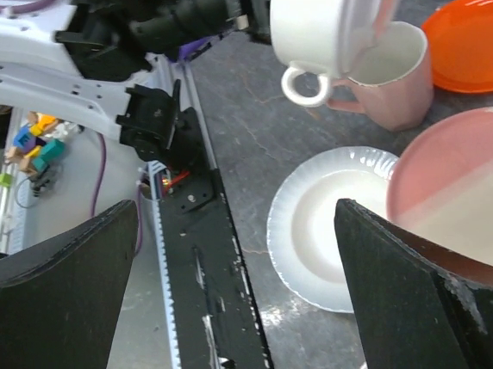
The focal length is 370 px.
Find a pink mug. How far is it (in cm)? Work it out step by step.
Location: (390, 84)
Edges: (372, 120), (408, 24)
Size in pixels = √((408 - 372)² + (120 - 24)²) = 103 px
Real size ≈ 10.6 cm
Distance from the camera = focal length × real size / size in pixels = 370 × 10.6 / 103 = 38.1 cm
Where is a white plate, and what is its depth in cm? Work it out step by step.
Location: (346, 173)
Edges: (299, 296), (349, 147)
Size in pixels = √((349 - 299)² + (296 - 147)²) = 157 px
Real size ≈ 17.8 cm
Distance from the camera = focal length × real size / size in pixels = 370 × 17.8 / 157 = 41.9 cm
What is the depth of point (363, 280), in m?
0.115
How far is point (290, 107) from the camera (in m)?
0.557
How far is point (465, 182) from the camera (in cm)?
35.2
